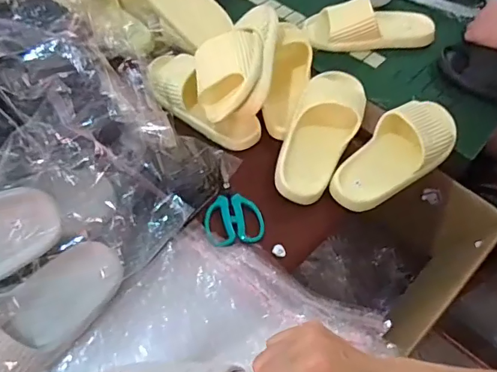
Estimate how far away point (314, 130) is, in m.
0.683
